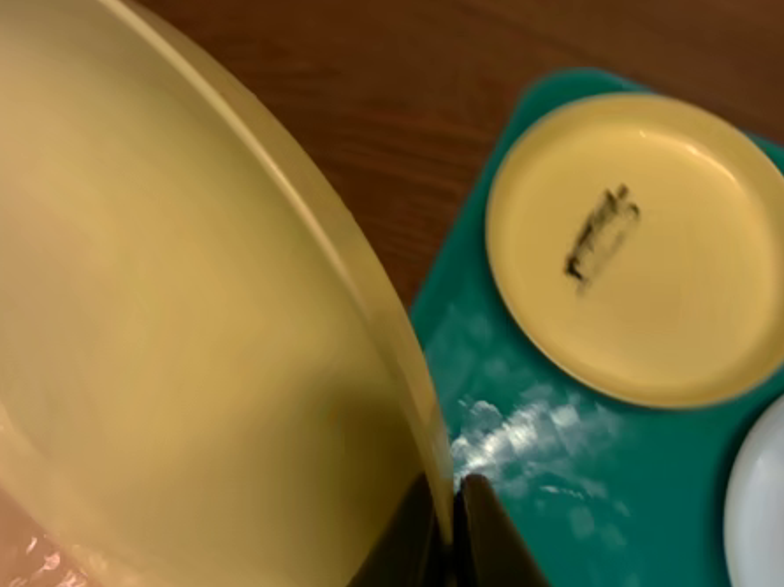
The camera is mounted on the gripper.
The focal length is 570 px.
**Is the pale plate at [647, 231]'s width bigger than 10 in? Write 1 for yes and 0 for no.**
0

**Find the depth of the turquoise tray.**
Around 11.7 in.

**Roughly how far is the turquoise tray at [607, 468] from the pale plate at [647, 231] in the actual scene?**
Around 5.4 in.

